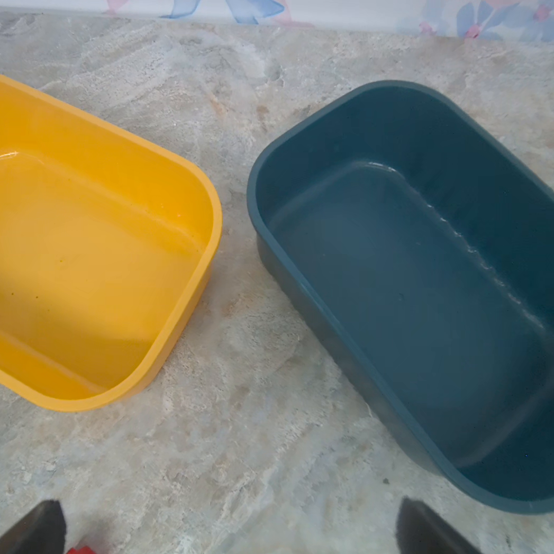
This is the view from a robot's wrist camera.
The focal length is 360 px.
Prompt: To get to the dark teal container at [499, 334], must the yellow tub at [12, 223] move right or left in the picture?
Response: Right.

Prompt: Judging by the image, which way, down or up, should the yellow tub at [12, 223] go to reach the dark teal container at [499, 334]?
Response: Down.

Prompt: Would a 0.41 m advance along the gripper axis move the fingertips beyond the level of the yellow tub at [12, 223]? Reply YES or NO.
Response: YES.

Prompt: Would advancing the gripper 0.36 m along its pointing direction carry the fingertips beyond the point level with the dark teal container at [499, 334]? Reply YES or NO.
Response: YES.

